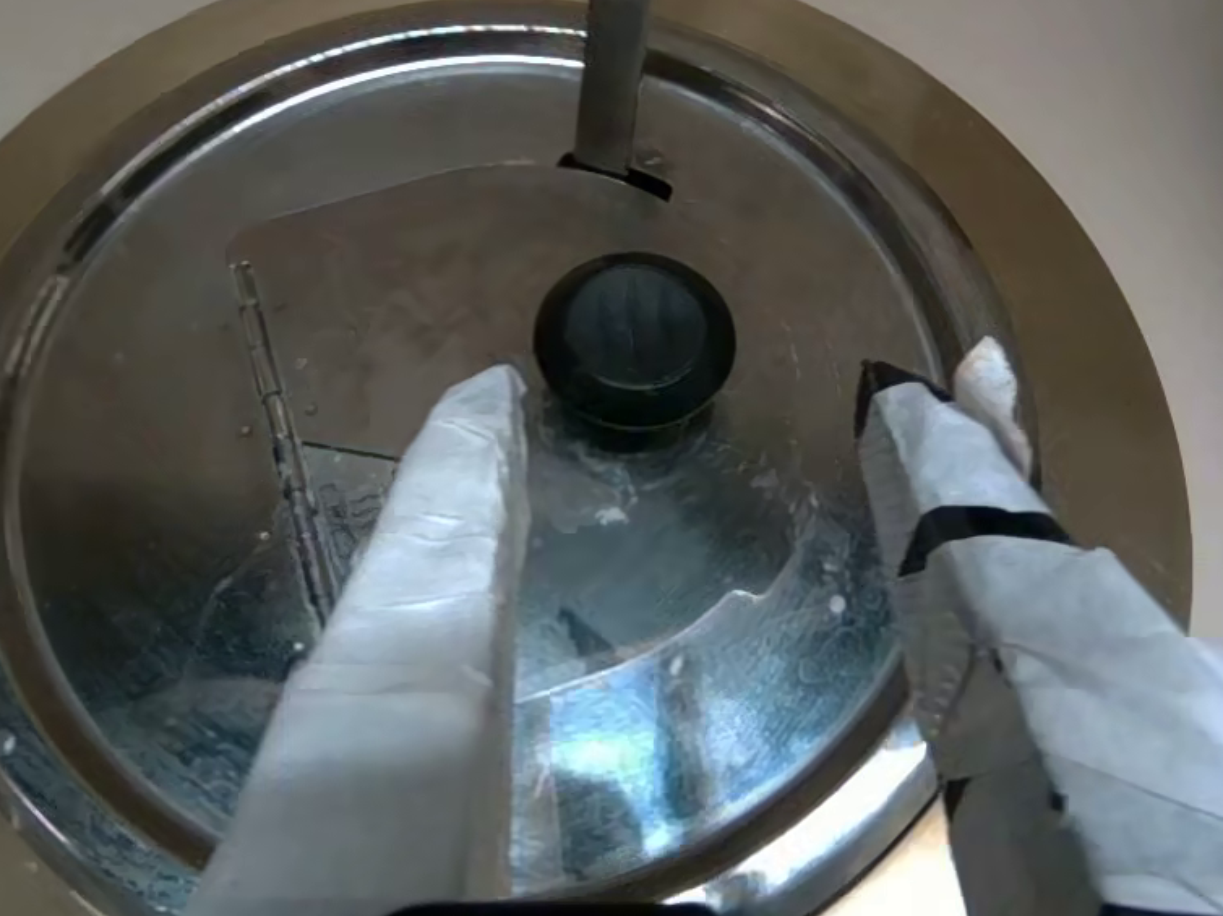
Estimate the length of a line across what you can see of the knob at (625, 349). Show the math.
True size ≈ 4.3 cm
Endpoints: (559, 402), (710, 284)
Apparent size = √((710 − 559)² + (402 − 284)²) = 192 px
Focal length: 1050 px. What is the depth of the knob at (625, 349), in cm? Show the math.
Depth = focal length × true size / apparent size = 1050 × 4.3 / 192 = 23.5 cm
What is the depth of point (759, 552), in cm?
22.3
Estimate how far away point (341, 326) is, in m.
0.249
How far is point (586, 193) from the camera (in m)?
0.268
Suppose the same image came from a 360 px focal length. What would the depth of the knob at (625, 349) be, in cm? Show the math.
Depth = focal length × true size / apparent size = 360 × 4.3 / 192 = 8.1 cm
